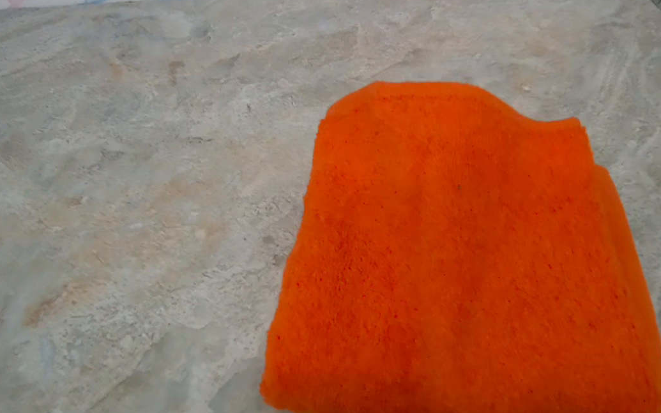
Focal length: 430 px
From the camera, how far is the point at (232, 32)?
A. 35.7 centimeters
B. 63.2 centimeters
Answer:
A
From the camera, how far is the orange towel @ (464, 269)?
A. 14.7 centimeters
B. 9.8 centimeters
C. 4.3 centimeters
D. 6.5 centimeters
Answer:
A
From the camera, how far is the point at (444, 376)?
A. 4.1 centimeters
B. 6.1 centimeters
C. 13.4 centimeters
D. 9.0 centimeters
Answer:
C
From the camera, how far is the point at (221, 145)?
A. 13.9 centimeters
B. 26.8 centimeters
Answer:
B
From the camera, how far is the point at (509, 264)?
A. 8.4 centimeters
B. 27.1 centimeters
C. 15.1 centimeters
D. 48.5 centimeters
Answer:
C
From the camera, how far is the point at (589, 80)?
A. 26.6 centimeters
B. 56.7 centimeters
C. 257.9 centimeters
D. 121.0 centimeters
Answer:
A
